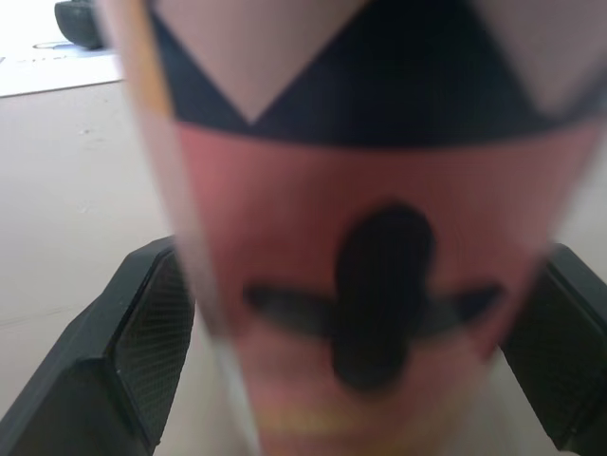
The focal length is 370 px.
Taking depth into account, the point at (147, 301) and the point at (266, 47) are 4.7 centimeters apart.
Taking depth into account, the point at (284, 436) and the point at (559, 259) are 5.9 centimeters apart.
Taking depth into account, the point at (555, 282) and the point at (534, 148) are 3.2 centimeters apart.
